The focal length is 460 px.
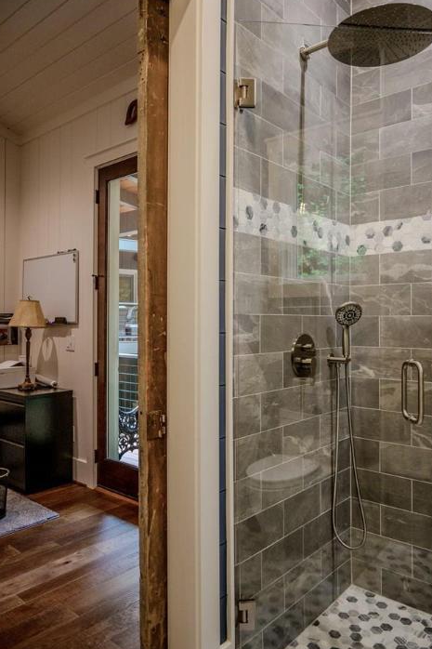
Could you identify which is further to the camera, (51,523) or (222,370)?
(51,523)

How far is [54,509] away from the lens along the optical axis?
322 cm

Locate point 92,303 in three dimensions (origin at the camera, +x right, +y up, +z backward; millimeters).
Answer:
(-965, 165, -3578)

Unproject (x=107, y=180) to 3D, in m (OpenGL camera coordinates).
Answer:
(-0.84, 1.11, -3.52)

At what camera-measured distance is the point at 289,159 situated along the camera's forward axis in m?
1.76

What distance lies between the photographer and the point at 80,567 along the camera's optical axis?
248 centimetres

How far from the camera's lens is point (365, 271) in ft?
6.53

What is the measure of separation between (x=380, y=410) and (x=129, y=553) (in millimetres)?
1653

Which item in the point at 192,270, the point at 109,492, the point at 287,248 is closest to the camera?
the point at 192,270

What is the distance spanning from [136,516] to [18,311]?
1887 millimetres

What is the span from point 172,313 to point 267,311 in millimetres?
379

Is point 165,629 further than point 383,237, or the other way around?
point 383,237

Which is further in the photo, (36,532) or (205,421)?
(36,532)

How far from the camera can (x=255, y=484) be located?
1649 millimetres

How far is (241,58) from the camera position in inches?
61.3

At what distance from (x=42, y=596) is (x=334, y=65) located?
2.76 m

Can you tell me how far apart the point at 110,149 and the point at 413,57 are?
2.28 metres

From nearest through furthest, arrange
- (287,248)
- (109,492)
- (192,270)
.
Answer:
(192,270)
(287,248)
(109,492)

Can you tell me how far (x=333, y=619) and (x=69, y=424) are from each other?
2.51m

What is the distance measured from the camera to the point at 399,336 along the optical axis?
6.28 feet

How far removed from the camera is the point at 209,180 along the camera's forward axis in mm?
1445

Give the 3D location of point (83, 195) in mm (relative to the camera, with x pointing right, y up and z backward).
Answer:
(-1074, 1042, -3685)

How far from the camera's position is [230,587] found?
153 centimetres
